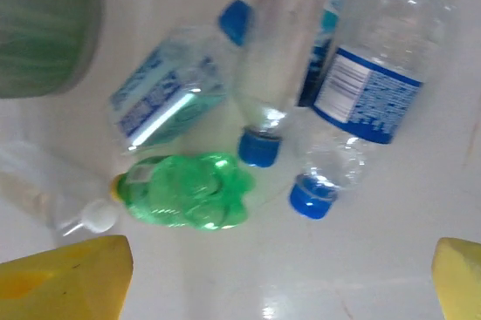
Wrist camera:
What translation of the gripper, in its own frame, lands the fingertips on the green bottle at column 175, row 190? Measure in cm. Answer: 8.1 cm left, then 8.7 cm down, then 14.6 cm forward.
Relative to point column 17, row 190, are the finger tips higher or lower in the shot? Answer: Lower.
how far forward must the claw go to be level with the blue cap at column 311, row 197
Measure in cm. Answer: 11.6 cm.
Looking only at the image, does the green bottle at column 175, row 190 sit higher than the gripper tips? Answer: Yes.
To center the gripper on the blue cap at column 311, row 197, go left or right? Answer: Right.
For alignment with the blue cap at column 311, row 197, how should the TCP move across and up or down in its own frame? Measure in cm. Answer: 2.0 cm right, then 7.0 cm down.
